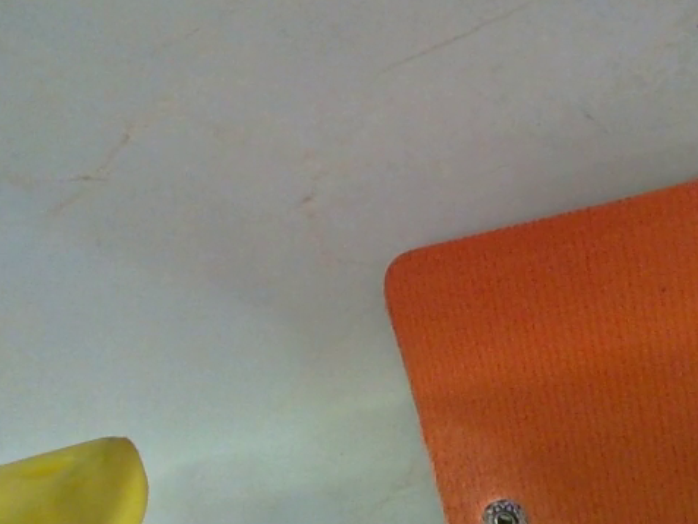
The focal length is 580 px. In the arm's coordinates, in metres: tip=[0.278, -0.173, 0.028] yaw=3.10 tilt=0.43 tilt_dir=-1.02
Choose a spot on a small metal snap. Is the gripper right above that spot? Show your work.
Small metal snap: at (502, 517)
Where the gripper would land: (443, 441)
Gap right in the image ≈ 0.011 m
Gap up in the image ≈ -0.015 m
Image right, in the arm's axes = (cos(yaw), sin(yaw)) = (cos(3.10), sin(3.10)) = (-0.999, 0.042)
Image up, in the arm's axes = (-sin(yaw), cos(yaw)) = (-0.042, -0.999)
Move = gap right * image right + gap up * image up = 0.011 * (-0.999, 0.042) + (-0.015) * (-0.042, -0.999) = (-0.010, 0.015) m
Goal = tip + move = (0.278, -0.173) + (-0.010, 0.015) = (0.268, -0.158) m
Distance to move = sqrt((-0.010)^2 + 0.015^2) = 0.018 m
Lined up (within 0.02 m)? 0.018 < 0.02, so yes
